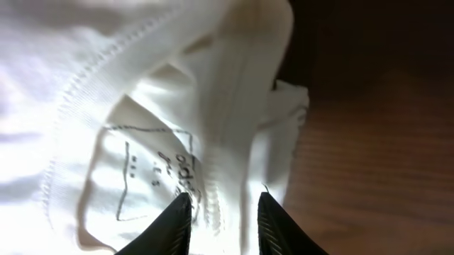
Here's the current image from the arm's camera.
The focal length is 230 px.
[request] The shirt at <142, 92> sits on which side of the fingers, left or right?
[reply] Left
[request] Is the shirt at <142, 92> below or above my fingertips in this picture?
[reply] Above
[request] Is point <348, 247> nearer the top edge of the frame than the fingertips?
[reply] No
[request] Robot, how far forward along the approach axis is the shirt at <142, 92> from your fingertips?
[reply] Around 1.4 centimeters
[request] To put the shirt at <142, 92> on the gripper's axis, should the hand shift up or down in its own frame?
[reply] Up
